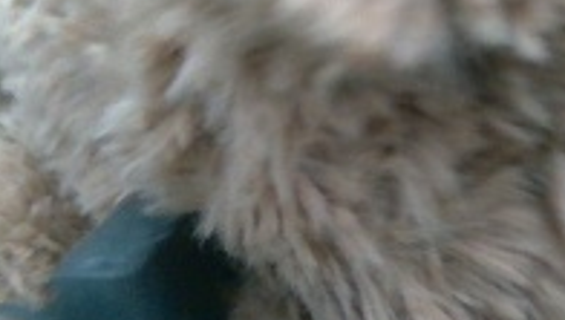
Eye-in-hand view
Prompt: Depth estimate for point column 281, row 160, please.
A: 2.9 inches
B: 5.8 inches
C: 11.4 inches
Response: A

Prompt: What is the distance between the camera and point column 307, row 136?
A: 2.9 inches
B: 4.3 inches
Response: A

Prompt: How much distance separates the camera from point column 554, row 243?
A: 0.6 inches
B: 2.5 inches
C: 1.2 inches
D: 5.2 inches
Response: B

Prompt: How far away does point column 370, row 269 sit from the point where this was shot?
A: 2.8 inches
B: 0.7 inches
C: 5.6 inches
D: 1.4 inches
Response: A

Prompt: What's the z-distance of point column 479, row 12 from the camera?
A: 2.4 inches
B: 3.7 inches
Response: A

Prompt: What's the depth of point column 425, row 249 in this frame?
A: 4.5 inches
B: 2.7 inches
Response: B

